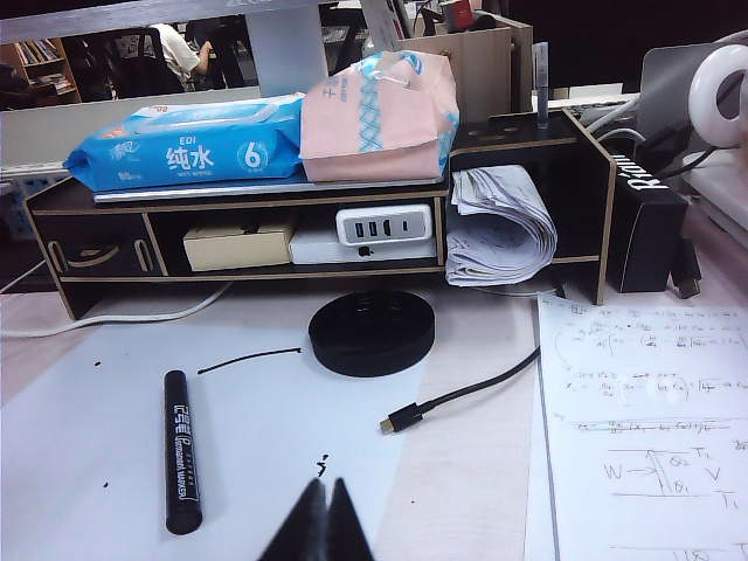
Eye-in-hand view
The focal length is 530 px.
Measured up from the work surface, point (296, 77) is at 18 cm.
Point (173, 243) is 7 cm above the work surface.
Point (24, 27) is 25 cm above the work surface.
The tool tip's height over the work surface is 16 cm.
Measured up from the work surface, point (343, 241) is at 7 cm.
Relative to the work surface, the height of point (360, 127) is 16 cm.
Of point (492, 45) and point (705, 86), point (492, 45) is higher.
